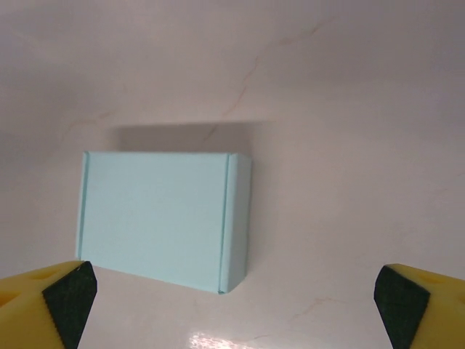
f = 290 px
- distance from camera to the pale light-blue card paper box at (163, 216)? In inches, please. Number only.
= 8.9
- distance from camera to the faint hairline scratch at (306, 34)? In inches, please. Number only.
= 9.3
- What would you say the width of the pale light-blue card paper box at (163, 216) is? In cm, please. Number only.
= 10.0
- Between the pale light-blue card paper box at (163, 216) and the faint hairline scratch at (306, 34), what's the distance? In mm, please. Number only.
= 190
